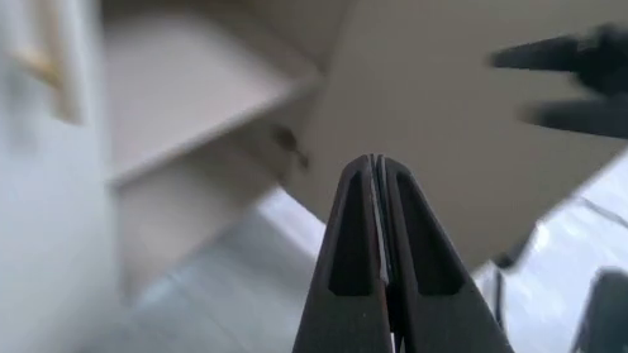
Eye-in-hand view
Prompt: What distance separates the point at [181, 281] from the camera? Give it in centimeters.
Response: Relative to the camera, the point at [181, 281] sits at a depth of 78.8 cm.

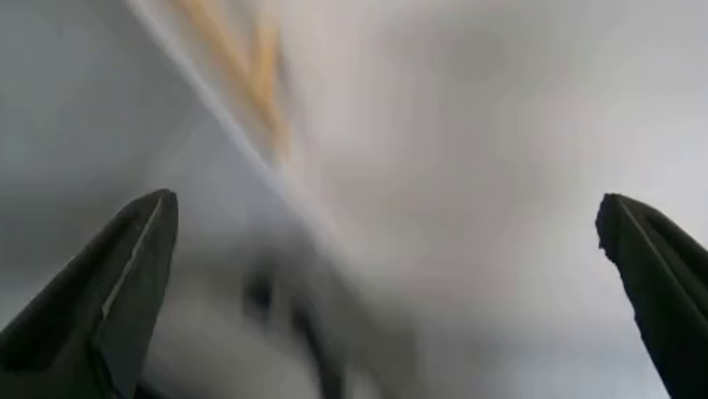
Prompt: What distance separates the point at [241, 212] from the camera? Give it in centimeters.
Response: Relative to the camera, the point at [241, 212] sits at a depth of 84.3 cm.

